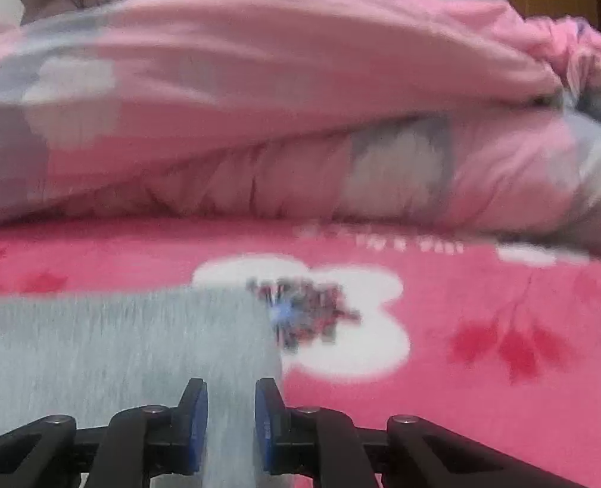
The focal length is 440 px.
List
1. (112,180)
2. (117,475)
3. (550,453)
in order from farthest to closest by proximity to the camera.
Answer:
(112,180) → (550,453) → (117,475)

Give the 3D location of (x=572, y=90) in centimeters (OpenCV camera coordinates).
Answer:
(46.4, -26.1, 61.2)

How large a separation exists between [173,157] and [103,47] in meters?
0.158

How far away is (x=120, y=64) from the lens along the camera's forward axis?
0.430 metres

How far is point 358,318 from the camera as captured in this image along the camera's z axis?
360 mm

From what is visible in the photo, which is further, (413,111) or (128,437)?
(413,111)

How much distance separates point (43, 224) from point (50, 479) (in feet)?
1.928

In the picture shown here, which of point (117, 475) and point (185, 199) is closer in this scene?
point (117, 475)

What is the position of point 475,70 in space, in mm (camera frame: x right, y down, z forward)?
(218, -212, 486)

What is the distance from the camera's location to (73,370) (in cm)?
19.6

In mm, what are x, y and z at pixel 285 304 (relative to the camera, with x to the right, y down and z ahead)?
(-12, 52, 379)

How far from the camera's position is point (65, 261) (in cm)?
44.4

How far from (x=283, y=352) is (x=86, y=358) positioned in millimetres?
144

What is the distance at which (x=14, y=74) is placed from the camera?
43.3cm

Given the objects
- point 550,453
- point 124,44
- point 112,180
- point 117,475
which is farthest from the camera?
point 112,180

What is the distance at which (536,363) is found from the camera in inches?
12.12

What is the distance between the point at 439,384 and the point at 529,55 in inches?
20.90

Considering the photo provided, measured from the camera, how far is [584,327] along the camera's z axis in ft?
1.187

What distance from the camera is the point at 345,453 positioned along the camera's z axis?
74 mm

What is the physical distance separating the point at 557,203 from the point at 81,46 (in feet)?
2.038

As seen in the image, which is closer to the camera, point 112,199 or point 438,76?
point 438,76

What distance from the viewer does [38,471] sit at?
0.056 meters
